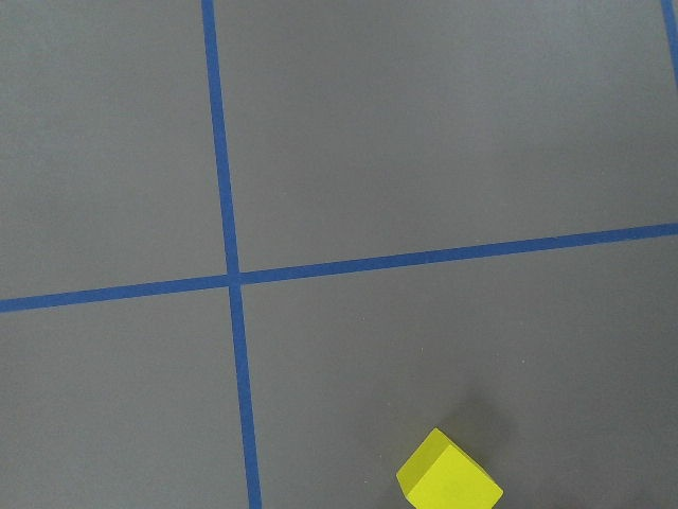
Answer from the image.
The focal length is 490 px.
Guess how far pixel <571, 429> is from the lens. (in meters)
0.400 meters.

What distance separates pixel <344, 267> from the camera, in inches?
16.1 inches.

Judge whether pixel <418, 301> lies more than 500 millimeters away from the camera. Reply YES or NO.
NO.

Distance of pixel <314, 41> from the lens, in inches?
16.7 inches.

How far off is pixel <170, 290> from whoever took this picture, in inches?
15.9 inches.

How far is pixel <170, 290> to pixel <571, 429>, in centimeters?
34.8 centimeters.

